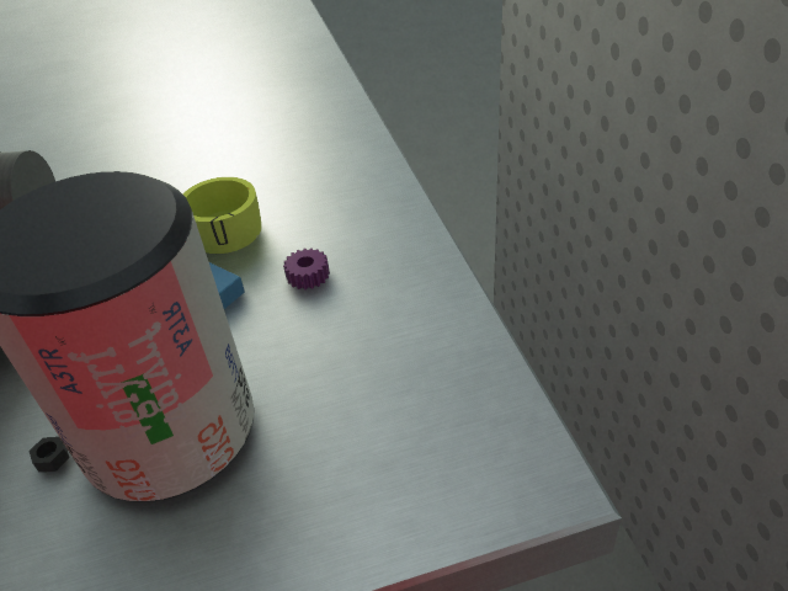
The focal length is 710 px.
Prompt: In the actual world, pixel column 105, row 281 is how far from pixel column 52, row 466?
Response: Approx. 4.8 inches.

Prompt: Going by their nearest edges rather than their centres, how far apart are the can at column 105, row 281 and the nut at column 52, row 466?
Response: Approx. 0.2 inches.

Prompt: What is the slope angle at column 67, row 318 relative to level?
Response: Approx. 89 degrees.

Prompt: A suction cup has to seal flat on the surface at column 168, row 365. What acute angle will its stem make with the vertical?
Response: Approx. 90 degrees.

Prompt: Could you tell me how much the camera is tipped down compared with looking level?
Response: Approx. 42 degrees.

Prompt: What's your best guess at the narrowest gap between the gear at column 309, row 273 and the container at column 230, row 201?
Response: Approx. 1.3 inches.

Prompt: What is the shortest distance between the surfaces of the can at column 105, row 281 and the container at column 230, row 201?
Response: Approx. 3.3 inches.

